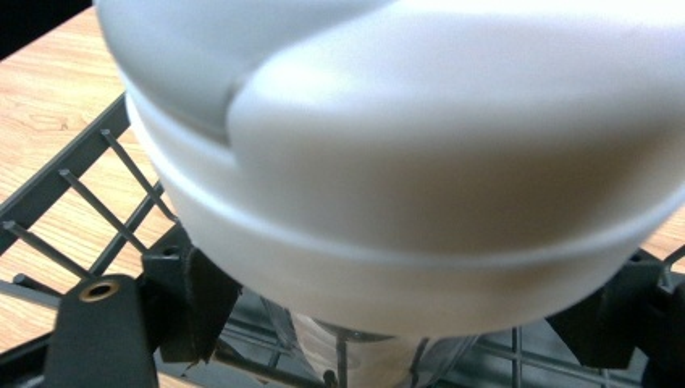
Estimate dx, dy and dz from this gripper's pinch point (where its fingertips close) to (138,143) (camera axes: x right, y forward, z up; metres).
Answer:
(-0.162, 0.150, 0.045)

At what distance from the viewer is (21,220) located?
101mm

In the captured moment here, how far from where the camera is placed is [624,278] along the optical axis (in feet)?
0.222

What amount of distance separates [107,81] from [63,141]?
78mm

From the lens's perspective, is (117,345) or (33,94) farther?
(33,94)

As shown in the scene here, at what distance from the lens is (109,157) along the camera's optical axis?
10.01 inches

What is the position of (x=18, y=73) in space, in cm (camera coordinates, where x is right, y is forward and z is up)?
(-30.8, 33.3, 11.4)

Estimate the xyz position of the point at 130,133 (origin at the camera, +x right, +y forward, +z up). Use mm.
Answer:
(-164, 270, 47)

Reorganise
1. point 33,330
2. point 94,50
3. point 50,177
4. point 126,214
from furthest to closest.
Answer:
1. point 94,50
2. point 126,214
3. point 33,330
4. point 50,177

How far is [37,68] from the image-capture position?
1.104 feet

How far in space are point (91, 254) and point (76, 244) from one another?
14mm

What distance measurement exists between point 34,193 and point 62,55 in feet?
1.119

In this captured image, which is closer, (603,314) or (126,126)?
(603,314)

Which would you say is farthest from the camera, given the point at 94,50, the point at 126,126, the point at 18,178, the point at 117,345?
the point at 94,50

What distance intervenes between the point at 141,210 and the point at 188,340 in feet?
0.313

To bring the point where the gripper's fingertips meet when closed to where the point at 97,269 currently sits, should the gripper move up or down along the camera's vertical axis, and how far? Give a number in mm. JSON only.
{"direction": "down", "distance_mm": 21}

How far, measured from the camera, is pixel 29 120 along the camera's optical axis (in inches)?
11.29

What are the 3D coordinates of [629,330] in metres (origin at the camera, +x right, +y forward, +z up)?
(0.059, 0.072, -0.028)

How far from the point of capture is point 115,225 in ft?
0.455

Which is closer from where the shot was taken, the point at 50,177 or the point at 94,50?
the point at 50,177

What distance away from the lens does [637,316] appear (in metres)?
0.070

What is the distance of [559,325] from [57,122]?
359 millimetres

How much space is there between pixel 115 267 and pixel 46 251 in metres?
0.099

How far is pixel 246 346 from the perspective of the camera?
15.8cm

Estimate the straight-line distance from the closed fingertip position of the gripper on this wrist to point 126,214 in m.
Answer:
0.182

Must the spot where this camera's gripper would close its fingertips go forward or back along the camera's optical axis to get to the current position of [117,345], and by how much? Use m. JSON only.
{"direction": "back", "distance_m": 0.060}

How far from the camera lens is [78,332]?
0.179 feet
